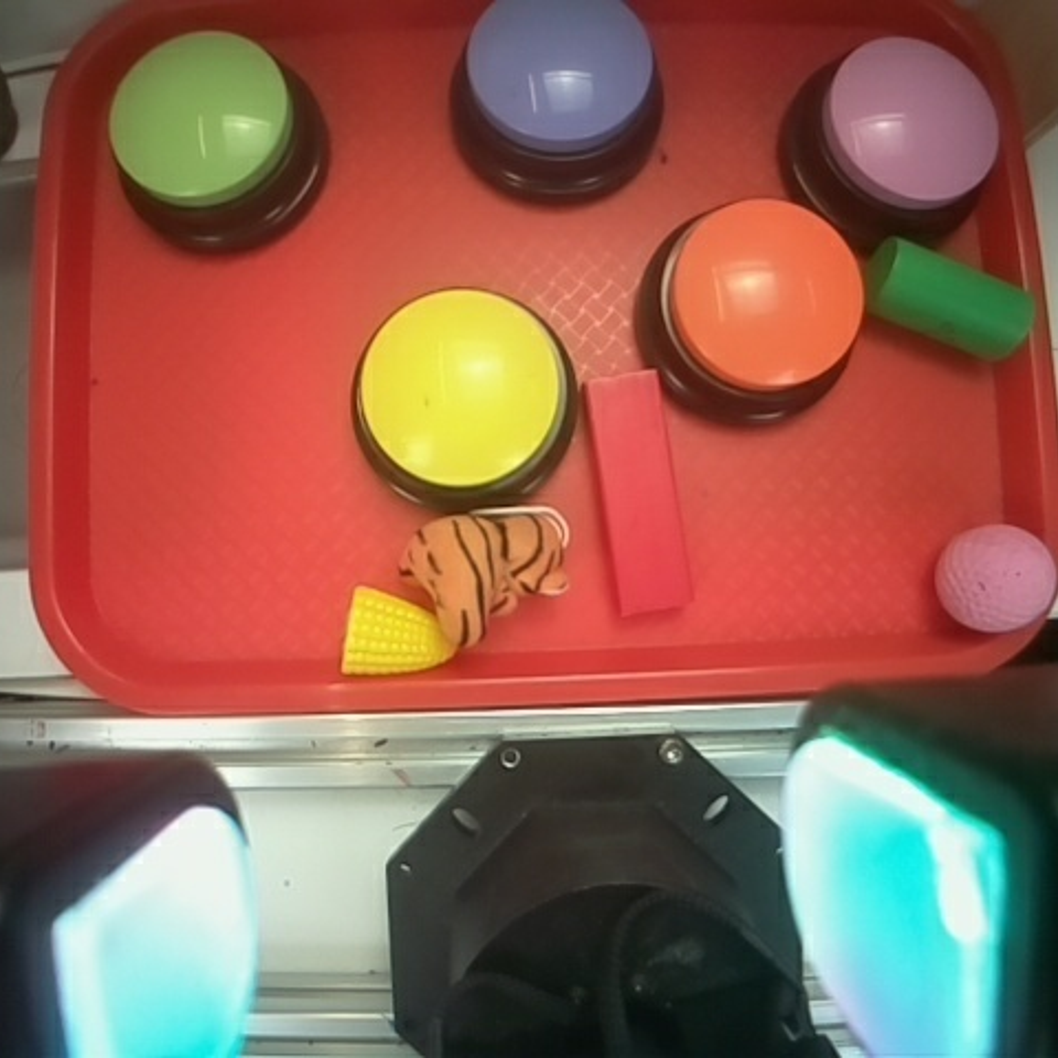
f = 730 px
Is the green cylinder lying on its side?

Yes, it is.

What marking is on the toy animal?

It has dark stripes on orange.

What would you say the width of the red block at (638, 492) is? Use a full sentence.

The width of the red block at (638, 492) is 30 millimeters.

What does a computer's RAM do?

Holds data temporarily while in use

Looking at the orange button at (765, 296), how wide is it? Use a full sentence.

To fit around the orange button at (765, 296), the fingers should spread 74 millimeters.

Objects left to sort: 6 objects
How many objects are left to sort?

6 objects

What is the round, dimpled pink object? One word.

Ball

